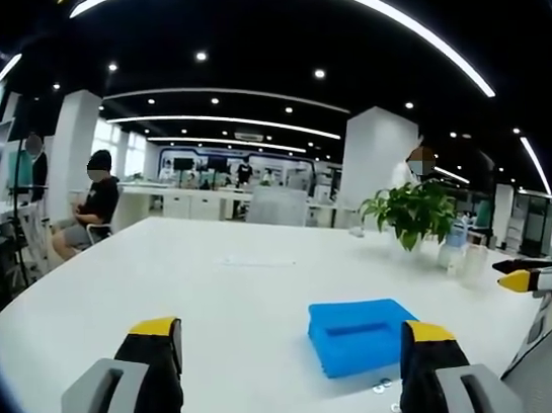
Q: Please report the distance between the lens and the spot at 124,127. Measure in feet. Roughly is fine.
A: 14 feet
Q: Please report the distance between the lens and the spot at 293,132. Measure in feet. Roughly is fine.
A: 16 feet
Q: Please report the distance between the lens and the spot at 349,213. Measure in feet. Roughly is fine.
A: 10 feet
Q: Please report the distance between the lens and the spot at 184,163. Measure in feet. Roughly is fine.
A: 16 feet
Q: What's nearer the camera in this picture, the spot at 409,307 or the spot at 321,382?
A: the spot at 321,382
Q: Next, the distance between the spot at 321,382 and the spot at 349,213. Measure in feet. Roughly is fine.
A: 10 feet
